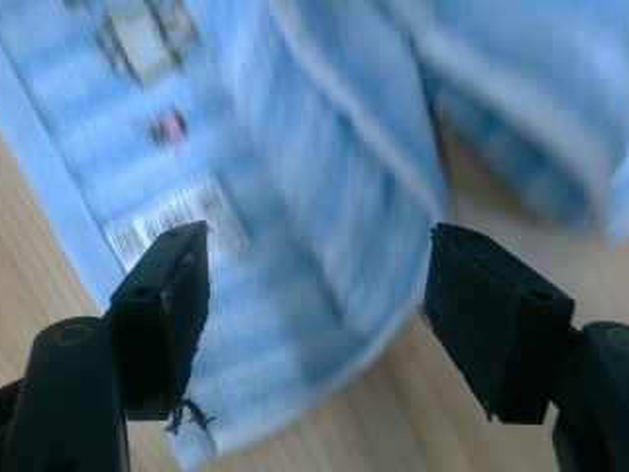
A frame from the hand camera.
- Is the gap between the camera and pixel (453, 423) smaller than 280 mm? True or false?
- true
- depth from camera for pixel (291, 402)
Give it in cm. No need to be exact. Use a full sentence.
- The estimated depth of pixel (291, 402) from the camera is 14 cm.
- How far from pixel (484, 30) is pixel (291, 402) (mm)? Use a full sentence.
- Between pixel (291, 402) and pixel (484, 30), the distance is 130 mm.
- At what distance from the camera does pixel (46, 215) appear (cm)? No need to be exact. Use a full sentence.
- From where the picture was taken, pixel (46, 215) is about 13 cm away.
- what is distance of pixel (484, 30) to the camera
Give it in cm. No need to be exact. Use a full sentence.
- The depth of pixel (484, 30) is 13 cm.
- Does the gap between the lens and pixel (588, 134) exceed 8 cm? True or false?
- true
